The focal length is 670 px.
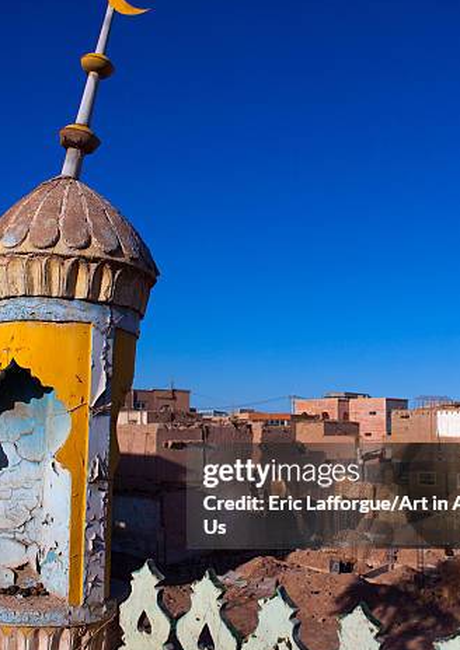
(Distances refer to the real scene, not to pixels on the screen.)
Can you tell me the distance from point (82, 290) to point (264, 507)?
1925 centimetres

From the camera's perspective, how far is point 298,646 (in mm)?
3301

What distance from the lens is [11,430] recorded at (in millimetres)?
4672

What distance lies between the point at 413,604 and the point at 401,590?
58 centimetres

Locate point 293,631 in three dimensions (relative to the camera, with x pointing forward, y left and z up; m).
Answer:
(3.32, -0.32, -1.55)

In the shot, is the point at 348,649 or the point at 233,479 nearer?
the point at 348,649

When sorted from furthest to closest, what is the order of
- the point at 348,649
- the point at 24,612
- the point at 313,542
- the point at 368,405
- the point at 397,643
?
the point at 368,405, the point at 313,542, the point at 397,643, the point at 24,612, the point at 348,649

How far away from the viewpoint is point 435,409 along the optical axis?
30.0m

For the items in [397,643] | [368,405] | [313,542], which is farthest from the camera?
[368,405]

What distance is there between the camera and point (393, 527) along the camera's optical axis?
2165 centimetres

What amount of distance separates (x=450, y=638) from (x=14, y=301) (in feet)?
10.1

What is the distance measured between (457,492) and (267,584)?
464 inches

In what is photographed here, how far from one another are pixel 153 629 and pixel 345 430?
93.1 ft

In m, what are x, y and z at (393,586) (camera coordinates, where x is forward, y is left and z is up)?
(15.15, -3.75, -6.01)

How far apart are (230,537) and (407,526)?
5.84 meters

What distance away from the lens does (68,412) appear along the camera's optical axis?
4199 millimetres

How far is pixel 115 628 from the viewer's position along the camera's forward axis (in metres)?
4.15

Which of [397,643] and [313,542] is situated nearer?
[397,643]

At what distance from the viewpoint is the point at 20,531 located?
4483 millimetres

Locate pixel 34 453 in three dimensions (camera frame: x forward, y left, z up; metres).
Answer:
(4.64, 1.36, -0.89)

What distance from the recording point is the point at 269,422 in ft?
102

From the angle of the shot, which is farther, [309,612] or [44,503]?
[309,612]

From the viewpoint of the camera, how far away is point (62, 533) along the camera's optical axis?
169 inches
